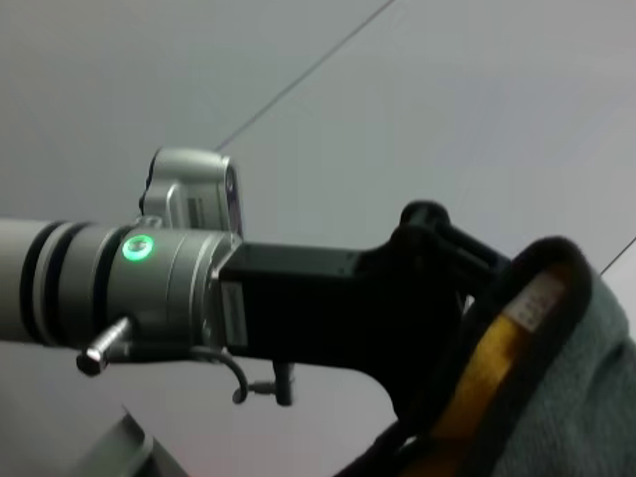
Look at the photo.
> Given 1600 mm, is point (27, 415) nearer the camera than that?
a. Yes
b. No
a
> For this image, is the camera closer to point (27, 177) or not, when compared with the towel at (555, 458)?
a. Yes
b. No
b
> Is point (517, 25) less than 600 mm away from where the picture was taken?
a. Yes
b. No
b
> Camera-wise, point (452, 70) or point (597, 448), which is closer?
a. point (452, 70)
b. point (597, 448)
b
